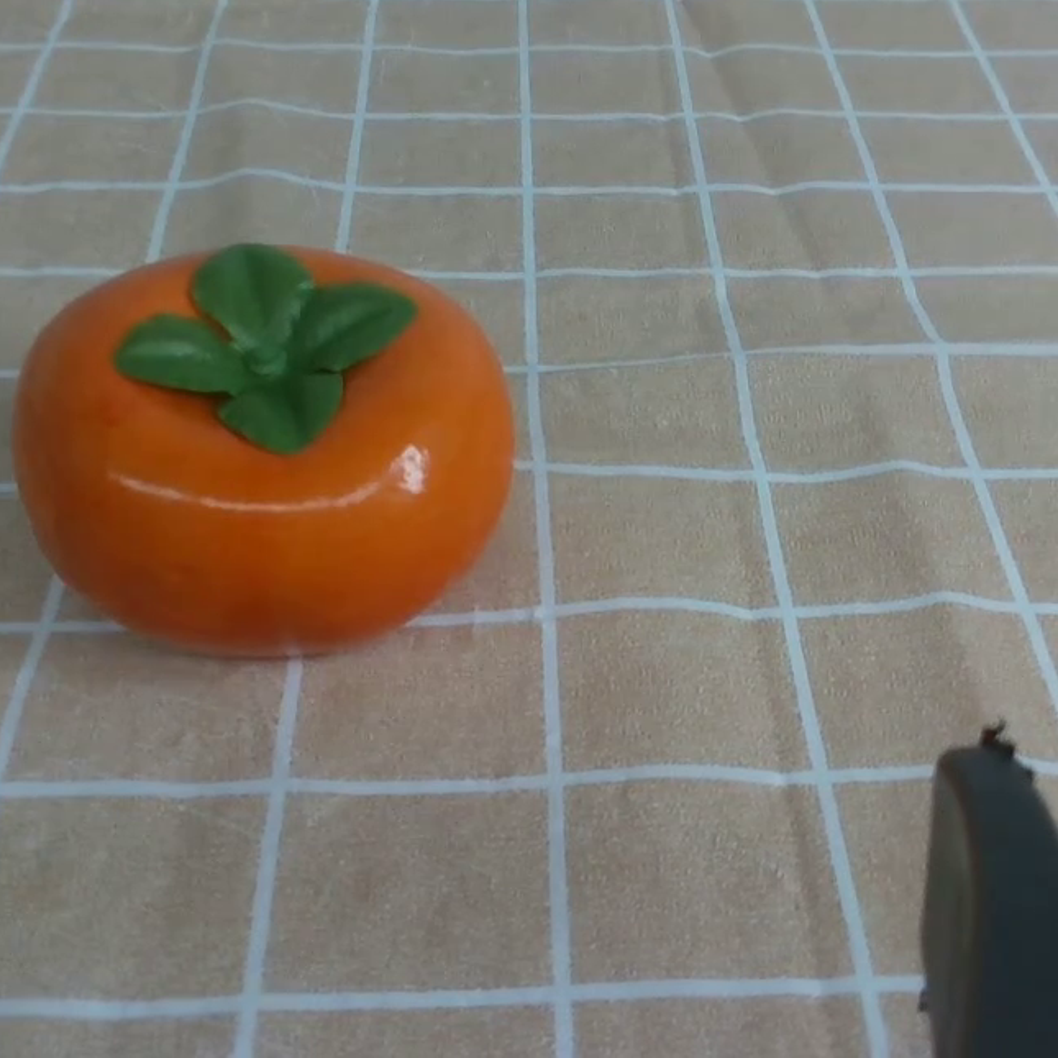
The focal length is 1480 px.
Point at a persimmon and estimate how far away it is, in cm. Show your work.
Pixel: (258, 469)
Edge pixels: (15, 438), (513, 463)
Size in the image = sqrt((513 - 15)**2 + (463 - 438)**2) = 499 px
Real size ~ 8.7 cm
Depth = focal length * real size / size in the image = 1480 * 8.7 / 499 = 25.8 cm
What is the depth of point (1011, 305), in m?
0.38
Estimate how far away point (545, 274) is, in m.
0.38
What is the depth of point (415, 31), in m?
0.48
